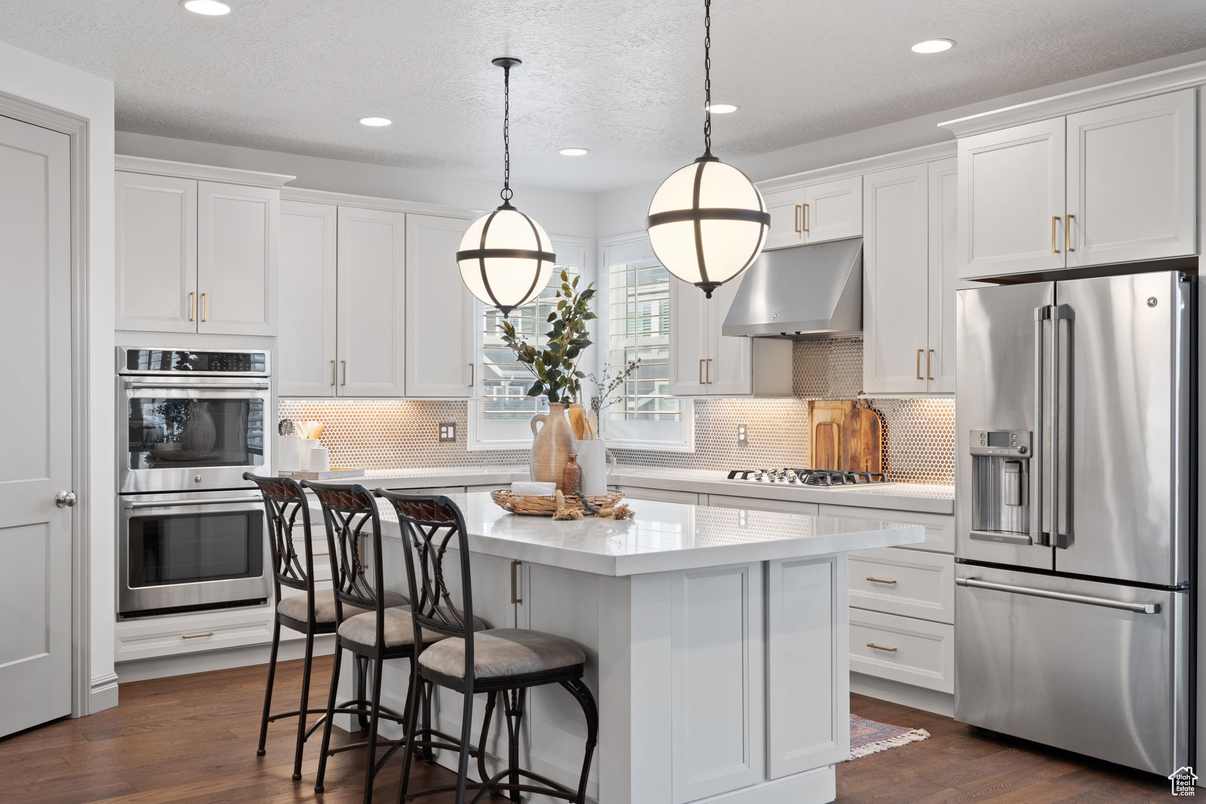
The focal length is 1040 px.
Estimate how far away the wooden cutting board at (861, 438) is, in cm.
528.9
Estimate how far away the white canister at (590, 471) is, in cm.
364.8
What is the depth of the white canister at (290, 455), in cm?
544.9
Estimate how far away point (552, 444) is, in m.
3.67
